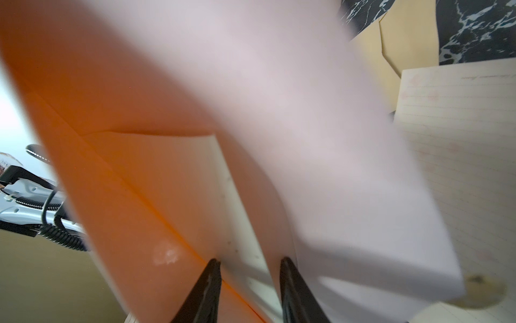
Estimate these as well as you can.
**Before approaching the lined tan sheet at pixel (x=455, y=112), how far must I move horizontally and vertically to be lined up?**
Needs 16.8 centimetres to the right and 5.6 centimetres up to point at the lined tan sheet at pixel (x=455, y=112).

**Forward gap along the approach axis between gripper tips and the lined tan sheet at pixel (x=455, y=112)?**
8.9 centimetres.

